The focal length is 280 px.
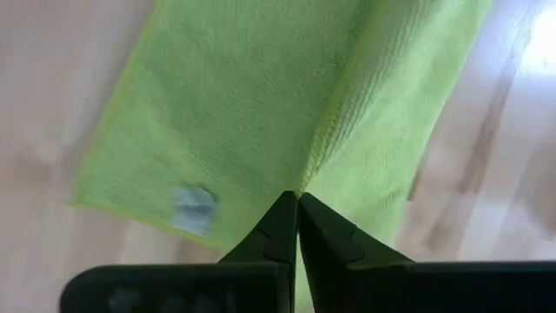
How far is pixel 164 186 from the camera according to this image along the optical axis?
15.6cm

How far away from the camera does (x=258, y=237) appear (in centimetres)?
7.0

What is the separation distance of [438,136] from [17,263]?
26.6cm

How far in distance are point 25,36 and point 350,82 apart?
0.17 meters

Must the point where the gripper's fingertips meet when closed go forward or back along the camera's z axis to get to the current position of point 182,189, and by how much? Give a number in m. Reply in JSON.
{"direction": "forward", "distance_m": 0.048}

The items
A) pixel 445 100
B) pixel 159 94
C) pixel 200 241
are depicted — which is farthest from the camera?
pixel 445 100

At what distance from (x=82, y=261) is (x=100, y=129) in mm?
76

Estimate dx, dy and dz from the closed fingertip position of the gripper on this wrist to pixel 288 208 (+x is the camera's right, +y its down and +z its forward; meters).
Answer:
(-0.007, -0.002, -0.020)

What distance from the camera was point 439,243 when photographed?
0.694ft

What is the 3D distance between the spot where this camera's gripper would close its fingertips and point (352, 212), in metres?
0.09

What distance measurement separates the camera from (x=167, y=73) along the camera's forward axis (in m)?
0.15

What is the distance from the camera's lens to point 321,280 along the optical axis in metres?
0.07

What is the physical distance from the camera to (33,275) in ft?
0.51

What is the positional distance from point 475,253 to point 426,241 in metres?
0.05

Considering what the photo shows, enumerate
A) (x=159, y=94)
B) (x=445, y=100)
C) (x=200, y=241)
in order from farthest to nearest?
(x=445, y=100)
(x=200, y=241)
(x=159, y=94)

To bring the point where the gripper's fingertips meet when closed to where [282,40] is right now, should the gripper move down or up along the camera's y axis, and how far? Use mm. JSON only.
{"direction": "up", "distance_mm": 81}

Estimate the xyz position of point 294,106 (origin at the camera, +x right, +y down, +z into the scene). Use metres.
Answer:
(0.010, -0.028, 0.161)

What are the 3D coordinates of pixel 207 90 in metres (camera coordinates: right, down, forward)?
(-0.037, -0.035, 0.151)

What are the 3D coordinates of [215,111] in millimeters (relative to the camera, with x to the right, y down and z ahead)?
(-33, -24, 153)

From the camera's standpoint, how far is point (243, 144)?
0.16 m

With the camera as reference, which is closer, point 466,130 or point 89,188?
point 89,188

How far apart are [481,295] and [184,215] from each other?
0.15 metres

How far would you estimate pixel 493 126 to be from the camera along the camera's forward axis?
20.4cm

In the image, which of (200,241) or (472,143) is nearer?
(200,241)

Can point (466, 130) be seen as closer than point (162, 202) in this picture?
No

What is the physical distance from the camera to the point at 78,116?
146 millimetres

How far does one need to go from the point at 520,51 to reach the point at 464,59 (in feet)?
0.15
